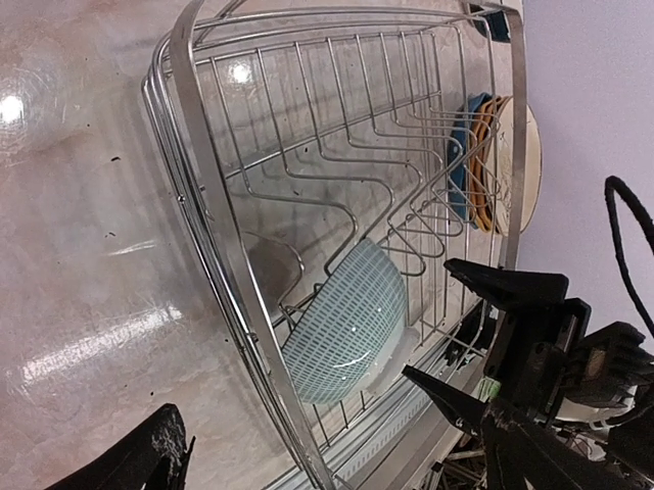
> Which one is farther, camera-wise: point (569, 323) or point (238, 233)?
Point (569, 323)
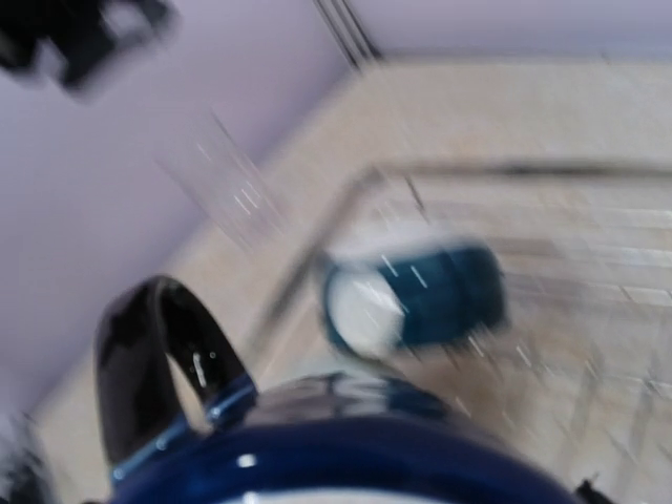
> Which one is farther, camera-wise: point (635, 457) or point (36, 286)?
Point (36, 286)
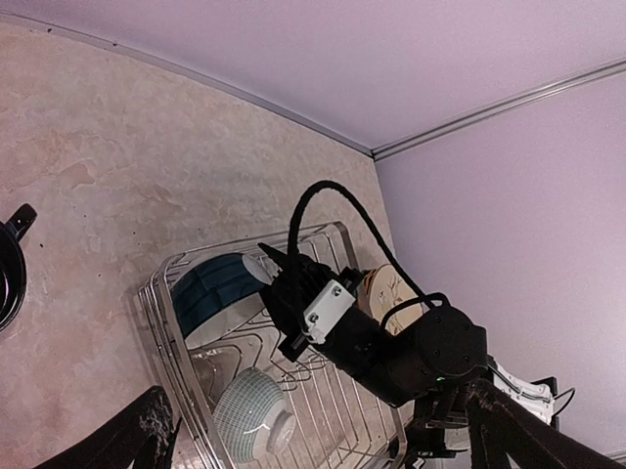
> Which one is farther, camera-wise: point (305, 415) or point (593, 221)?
Point (593, 221)
